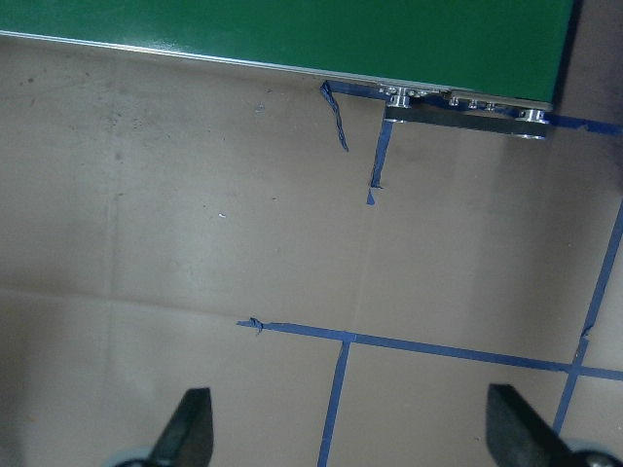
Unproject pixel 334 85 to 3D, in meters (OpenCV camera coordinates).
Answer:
(0.019, -0.133, 0.407)

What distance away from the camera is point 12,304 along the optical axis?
458 mm

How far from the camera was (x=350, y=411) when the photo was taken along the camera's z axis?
47.8 cm

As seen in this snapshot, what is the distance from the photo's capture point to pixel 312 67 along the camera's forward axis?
1.101ft

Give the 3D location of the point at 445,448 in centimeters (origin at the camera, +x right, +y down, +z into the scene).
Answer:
(14.1, 23.1, 48.5)

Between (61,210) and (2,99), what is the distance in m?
0.112

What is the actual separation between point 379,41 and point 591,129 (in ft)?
0.741

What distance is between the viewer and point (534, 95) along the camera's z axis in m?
0.337

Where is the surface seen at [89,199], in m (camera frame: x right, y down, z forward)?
(-0.215, -0.032, 0.434)

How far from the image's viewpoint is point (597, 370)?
46.4 cm

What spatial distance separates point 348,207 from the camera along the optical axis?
432mm

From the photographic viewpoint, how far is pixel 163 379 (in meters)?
0.474

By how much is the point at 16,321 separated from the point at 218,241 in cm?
22.9

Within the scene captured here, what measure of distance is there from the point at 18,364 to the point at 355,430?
36.3 centimetres

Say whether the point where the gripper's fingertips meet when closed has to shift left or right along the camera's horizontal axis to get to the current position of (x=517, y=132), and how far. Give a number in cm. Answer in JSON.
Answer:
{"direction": "right", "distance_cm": 14.4}

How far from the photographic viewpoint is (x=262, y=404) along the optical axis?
478mm

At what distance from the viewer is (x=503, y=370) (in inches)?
18.30

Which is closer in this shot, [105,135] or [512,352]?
[105,135]

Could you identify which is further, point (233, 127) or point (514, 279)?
point (514, 279)

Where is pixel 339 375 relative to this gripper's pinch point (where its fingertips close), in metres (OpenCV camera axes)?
(0.015, 0.089, 0.309)

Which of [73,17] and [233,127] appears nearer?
[73,17]

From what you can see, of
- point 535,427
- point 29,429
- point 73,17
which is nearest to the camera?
point 535,427

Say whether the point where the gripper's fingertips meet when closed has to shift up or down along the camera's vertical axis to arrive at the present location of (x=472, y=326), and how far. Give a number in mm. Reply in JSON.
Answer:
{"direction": "down", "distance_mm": 36}

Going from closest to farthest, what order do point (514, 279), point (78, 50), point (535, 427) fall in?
point (535, 427)
point (78, 50)
point (514, 279)

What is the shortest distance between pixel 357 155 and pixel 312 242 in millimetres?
94

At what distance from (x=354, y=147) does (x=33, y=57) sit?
0.989 ft

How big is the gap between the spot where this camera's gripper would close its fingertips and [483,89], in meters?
0.267
